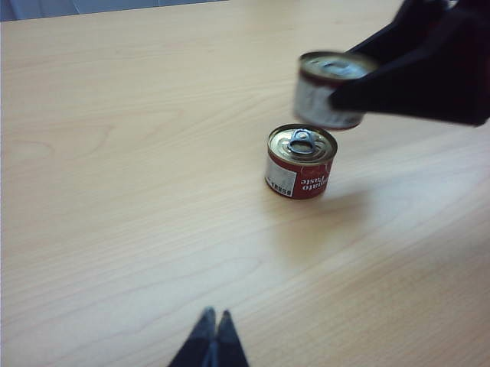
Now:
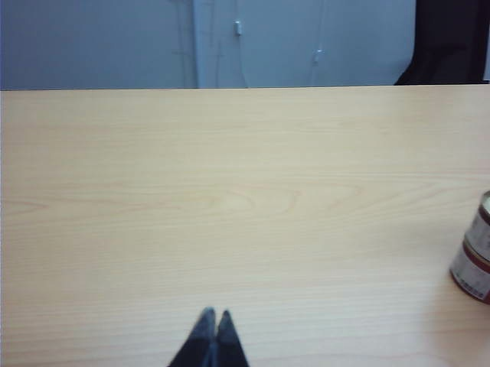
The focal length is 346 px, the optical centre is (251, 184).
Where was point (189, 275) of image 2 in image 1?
out of view
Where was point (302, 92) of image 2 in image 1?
[121, 14]
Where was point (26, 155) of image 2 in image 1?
out of view
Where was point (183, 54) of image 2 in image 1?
out of view
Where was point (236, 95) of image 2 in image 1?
[38, 24]
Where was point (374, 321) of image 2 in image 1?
[188, 243]
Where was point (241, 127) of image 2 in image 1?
[42, 61]
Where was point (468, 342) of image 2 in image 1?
[277, 238]
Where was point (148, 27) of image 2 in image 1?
out of view
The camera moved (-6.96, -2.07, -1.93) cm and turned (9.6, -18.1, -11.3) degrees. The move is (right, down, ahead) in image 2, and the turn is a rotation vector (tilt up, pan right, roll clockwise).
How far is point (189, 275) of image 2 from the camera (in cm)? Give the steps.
Same point in image 1: out of view, so can't triangulate
Depth by eye ≈ 28.9 cm
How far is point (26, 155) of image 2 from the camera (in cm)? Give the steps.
Same point in image 1: out of view, so can't triangulate
Depth by eye ≈ 45.7 cm
